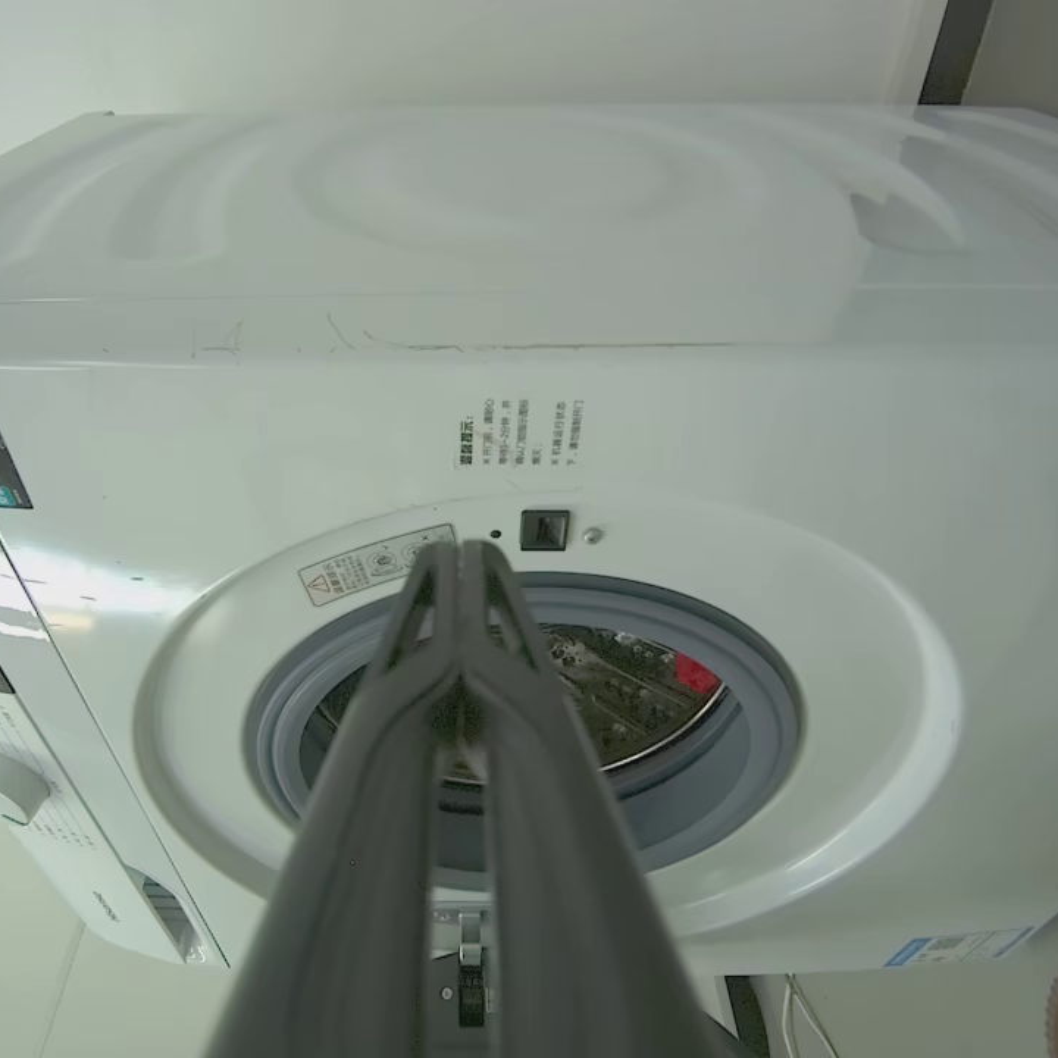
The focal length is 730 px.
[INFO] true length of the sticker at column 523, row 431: 4.8 centimeters
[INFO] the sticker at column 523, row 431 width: 2.9 centimeters
